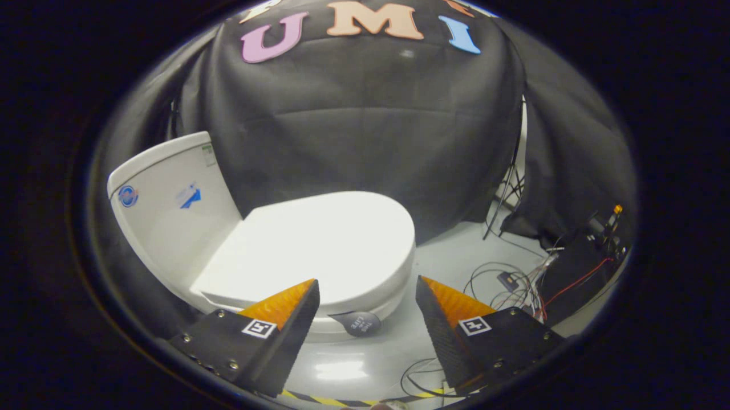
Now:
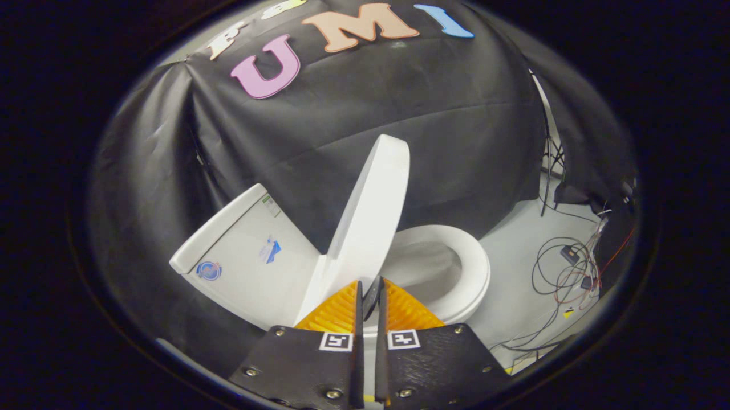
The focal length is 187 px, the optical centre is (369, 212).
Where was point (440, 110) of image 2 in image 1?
[407, 107]
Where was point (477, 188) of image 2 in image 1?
[419, 192]
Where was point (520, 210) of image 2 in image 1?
[461, 229]
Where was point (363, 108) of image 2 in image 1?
[333, 89]
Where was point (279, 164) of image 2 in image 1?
[236, 125]
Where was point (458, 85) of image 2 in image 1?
[436, 89]
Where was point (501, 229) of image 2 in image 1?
[436, 242]
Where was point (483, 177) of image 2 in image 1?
[428, 183]
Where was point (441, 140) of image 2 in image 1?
[396, 136]
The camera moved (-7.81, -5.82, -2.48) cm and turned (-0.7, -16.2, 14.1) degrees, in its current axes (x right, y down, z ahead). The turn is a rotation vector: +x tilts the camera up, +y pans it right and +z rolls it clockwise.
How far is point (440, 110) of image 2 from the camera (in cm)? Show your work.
Same point in image 1: (407, 107)
Lens distortion: too large to triangulate
Estimated depth ≈ 54.5 cm
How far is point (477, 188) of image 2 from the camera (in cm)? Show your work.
Same point in image 1: (419, 192)
Lens distortion: too large to triangulate
Estimated depth ≈ 70.2 cm
